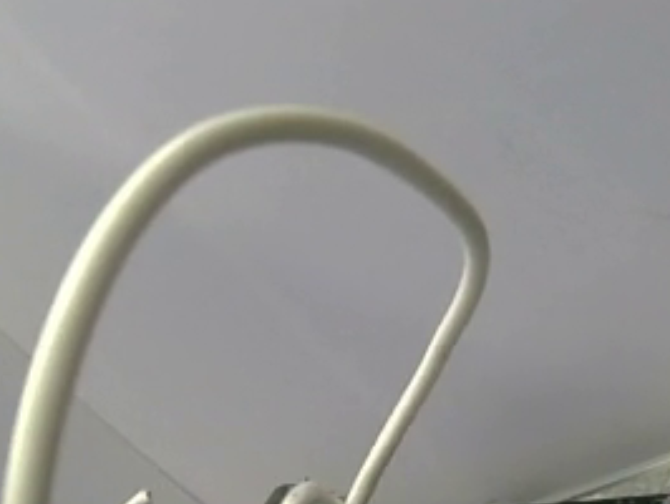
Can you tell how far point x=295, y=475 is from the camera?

96.0 cm

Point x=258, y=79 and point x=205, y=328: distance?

24.5 cm

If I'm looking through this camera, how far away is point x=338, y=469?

94.8 cm

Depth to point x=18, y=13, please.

71.9 cm

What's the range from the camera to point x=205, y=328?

86.8 cm

